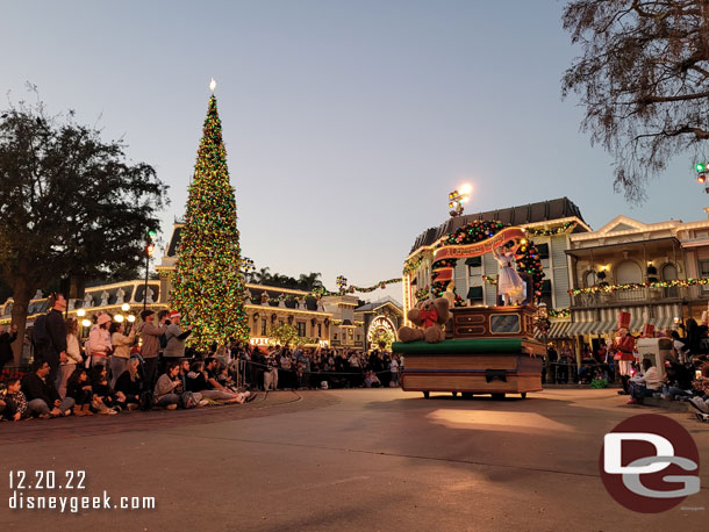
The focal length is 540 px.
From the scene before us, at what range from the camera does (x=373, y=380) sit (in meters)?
24.4

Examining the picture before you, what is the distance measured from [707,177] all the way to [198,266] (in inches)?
865

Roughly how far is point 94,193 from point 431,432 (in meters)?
20.9

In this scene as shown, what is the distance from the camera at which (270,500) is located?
143 inches

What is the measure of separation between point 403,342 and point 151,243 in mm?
12755

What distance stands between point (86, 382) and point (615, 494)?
976cm

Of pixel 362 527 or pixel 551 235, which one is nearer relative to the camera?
pixel 362 527

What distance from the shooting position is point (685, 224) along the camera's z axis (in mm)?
34375

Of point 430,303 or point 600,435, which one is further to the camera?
point 430,303

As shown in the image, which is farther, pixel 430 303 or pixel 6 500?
pixel 430 303

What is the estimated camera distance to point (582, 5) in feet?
32.9

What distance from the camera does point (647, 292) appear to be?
34781 millimetres

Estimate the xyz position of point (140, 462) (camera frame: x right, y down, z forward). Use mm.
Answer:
(-1980, 1819, 4996)

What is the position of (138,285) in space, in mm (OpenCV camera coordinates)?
(-27147, 2415, 68125)

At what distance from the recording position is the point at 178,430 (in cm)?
760

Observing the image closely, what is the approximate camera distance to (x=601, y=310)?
3578 centimetres

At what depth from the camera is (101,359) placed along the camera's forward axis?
11.6m

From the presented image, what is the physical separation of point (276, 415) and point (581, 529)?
24.2 feet

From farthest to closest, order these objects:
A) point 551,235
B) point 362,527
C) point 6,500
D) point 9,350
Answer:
point 551,235 → point 9,350 → point 6,500 → point 362,527

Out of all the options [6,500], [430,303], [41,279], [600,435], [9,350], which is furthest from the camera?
[41,279]

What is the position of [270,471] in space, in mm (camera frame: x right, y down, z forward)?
(-722, 1758, 4637)

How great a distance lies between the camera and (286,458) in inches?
207

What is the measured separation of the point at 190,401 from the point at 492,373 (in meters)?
6.81
